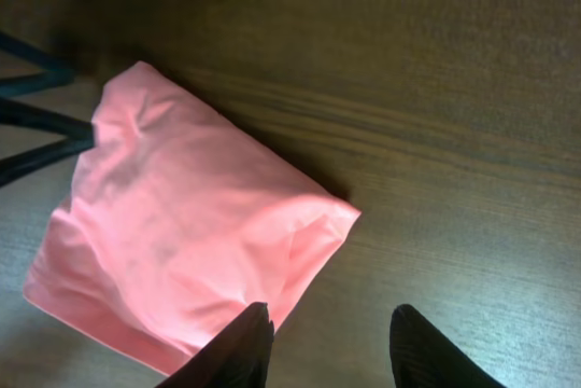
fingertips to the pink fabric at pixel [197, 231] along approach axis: 12.0 cm.
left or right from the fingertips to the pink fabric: Left.
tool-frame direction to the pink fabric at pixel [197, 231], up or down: Down.
